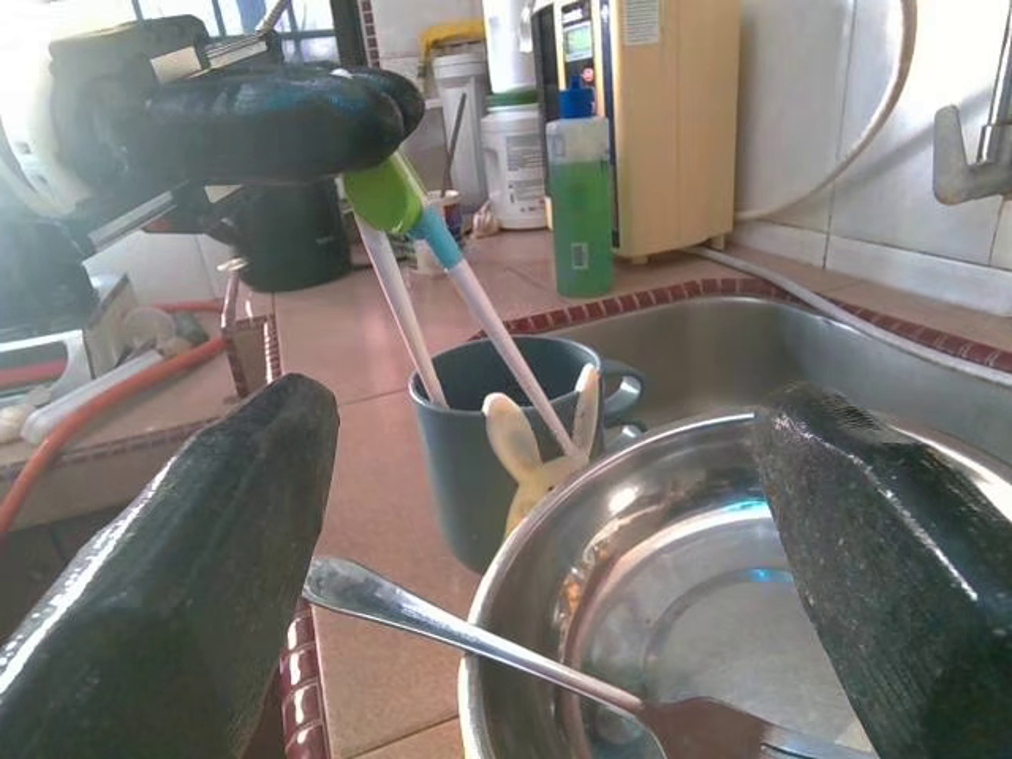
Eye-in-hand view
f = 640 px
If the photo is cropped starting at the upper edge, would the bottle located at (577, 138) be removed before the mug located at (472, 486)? yes
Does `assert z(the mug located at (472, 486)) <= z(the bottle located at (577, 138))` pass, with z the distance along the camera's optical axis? yes
